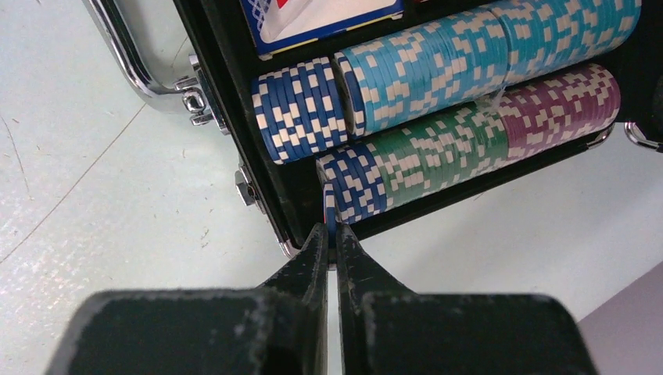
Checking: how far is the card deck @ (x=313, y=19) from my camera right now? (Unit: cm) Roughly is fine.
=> Approx. 13 cm.
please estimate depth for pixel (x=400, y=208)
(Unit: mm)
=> Approx. 182 mm.
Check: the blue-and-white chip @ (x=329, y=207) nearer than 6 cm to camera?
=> No.
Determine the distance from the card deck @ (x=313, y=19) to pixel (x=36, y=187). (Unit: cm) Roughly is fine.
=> Approx. 16 cm.
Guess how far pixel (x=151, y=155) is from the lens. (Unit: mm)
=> Approx. 170 mm.
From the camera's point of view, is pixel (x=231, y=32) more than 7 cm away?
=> Yes.
